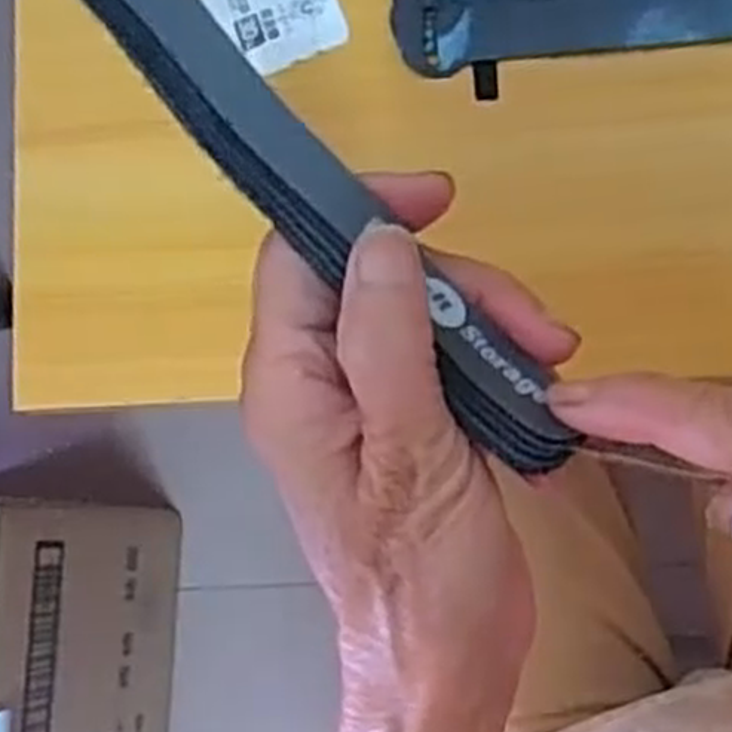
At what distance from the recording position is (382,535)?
0.25 metres

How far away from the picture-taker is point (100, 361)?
1.539ft

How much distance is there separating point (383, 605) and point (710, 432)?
0.257 ft

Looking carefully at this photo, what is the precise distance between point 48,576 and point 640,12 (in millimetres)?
511

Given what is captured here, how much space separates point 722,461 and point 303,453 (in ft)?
0.29

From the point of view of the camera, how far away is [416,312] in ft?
0.80

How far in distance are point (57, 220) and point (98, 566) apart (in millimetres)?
400

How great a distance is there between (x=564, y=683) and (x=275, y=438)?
10.25 inches

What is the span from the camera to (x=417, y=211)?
26.5 centimetres

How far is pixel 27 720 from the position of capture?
72.6 centimetres

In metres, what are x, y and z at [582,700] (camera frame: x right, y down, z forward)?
(0.090, 0.139, 0.471)

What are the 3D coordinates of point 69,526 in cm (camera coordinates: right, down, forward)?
(-19.2, 10.6, 76.6)

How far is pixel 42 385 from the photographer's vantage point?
458 mm

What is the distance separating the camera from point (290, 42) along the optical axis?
45.1 cm

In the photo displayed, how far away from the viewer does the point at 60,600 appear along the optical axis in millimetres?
760

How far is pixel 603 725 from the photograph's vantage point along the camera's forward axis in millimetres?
440

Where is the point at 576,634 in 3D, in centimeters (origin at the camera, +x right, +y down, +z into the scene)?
(8.9, 11.4, 47.9)
